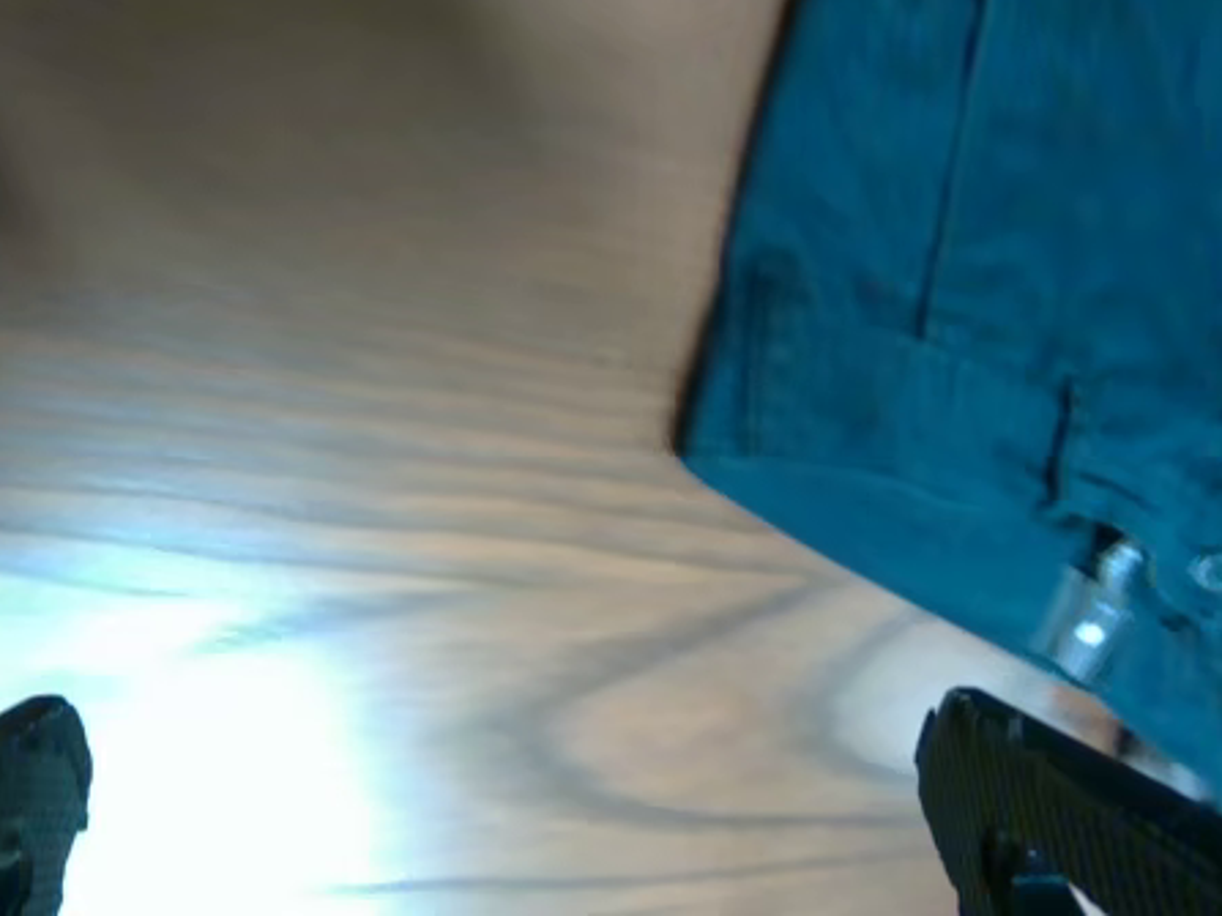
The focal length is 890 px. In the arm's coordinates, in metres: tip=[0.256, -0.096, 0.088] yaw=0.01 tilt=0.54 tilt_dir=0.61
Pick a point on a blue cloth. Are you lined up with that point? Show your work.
Blue cloth: at (1037, 354)
Spot straight below the gripper: (290, 518)
Gap right in the image: about 0.228 m
Gap up in the image: about 0.029 m
Image right, in the arm's axes = (cos(yaw), sin(yaw)) = (cos(0.01), sin(0.01)) = (1.000, 0.010)
Image up, in the arm's axes = (-sin(yaw), cos(yaw)) = (-0.010, 1.000)
Move = gap right * image right + gap up * image up = 0.228 * (1.000, 0.010) + 0.029 * (-0.010, 1.000) = (0.228, 0.031) m
Goal = tip + move = (0.256, -0.096) + (0.228, 0.031) = (0.484, -0.065) m
Length of the move = sqrt(0.228^2 + 0.031^2) = 0.230 m
Lined up (within 0.02 m)? 0.230 >= 0.02, so no
